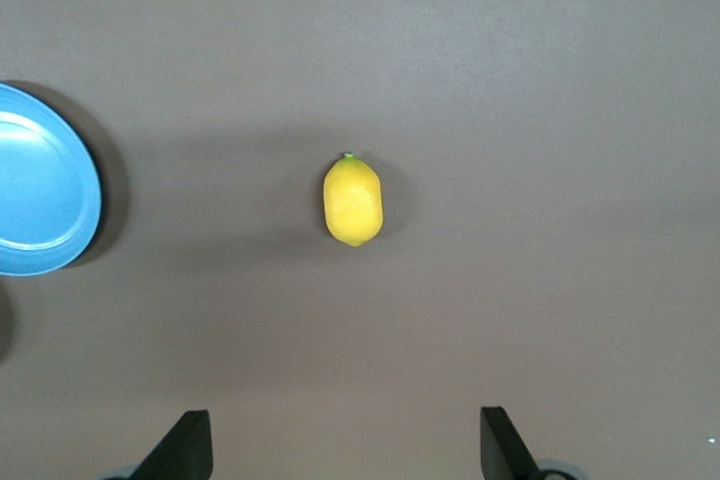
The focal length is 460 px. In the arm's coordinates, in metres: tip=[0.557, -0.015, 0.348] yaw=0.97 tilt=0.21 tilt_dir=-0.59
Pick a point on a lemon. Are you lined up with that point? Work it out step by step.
Lemon: pixel (352, 183)
Going straight down, the gripper lands at: (361, 213)
Gap right in the image ≈ -0.009 m
Gap up in the image ≈ 0.029 m
Image right, in the arm's axes = (cos(yaw), sin(yaw)) = (cos(0.97), sin(0.97)) = (0.565, 0.825)
Image up, in the arm's axes = (-sin(yaw), cos(yaw)) = (-0.825, 0.565)
Move = gap right × image right + gap up × image up = -0.009 × (0.565, 0.825) + 0.029 × (-0.825, 0.565) = (-0.029, 0.009) m
Target = tip + move = (0.557, -0.015) + (-0.029, 0.009) = (0.528, -0.006) m
Distance to move = √((-0.029)² + 0.009²) = 0.030 m
Lined up (within 0.02 m)? 0.030 ≥ 0.02, so no
